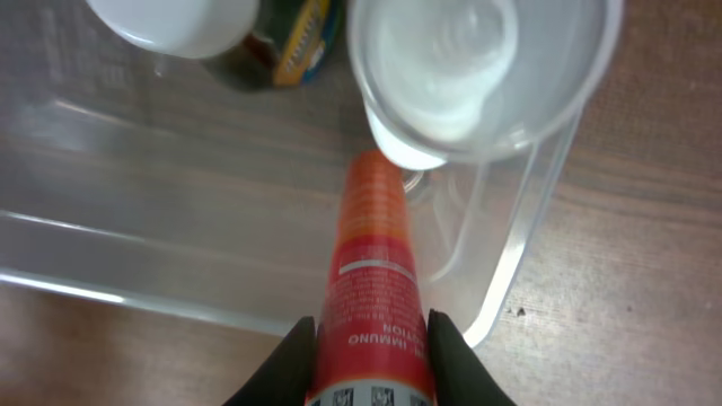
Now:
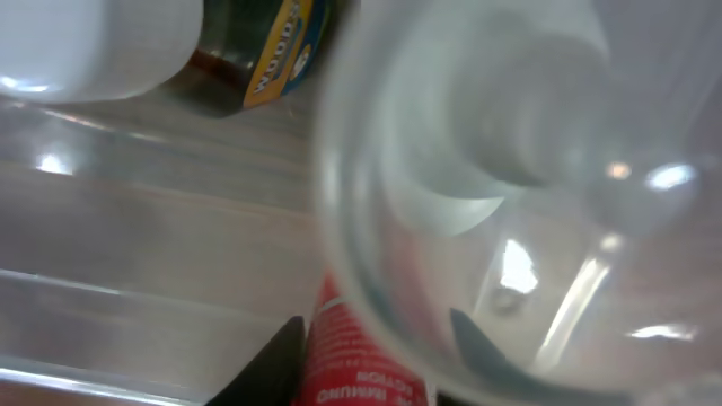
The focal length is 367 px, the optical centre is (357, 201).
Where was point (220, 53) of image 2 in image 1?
[260, 39]
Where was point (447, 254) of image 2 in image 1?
[439, 231]
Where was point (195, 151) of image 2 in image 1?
[221, 138]
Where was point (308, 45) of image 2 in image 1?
[323, 42]
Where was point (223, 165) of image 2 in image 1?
[245, 150]
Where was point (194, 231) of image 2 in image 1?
[216, 210]
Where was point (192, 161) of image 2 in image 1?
[217, 147]
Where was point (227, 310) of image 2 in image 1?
[242, 285]
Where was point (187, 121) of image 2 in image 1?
[215, 111]
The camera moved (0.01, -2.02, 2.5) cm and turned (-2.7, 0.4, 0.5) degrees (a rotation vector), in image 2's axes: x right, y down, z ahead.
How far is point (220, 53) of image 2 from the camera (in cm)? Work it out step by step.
In image 1: (260, 39)
Lens distortion: small
Without the rotation = (260, 39) rotated by (2.7, -0.4, -0.5) degrees = (254, 18)
Shift in y = 18 - 53 = -35 px
Pixels from centre = 18 - 201 = -183 px
Depth = (focal length * move down - pixels from centre * move ahead) / shift = (367 * (-2.02) - (-183) * 2.5) / (-35) = (-741.34 - (-457.5)) / (-35) = -283.84 / (-35) = 8.1 cm
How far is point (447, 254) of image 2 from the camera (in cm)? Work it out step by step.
In image 1: (439, 231)
Lens distortion: small
Without the rotation = (439, 231) rotated by (2.7, -0.4, -0.5) degrees = (436, 213)
Shift in y = 213 - 254 = -41 px
Pixels from centre = 213 - 201 = 12 px
Depth = (focal length * move down - pixels from centre * move ahead) / shift = (367 * (-2.02) - 12 * 2.5) / (-41) = (-741.34 - 30) / (-41) = -771.34 / (-41) = 18.8 cm
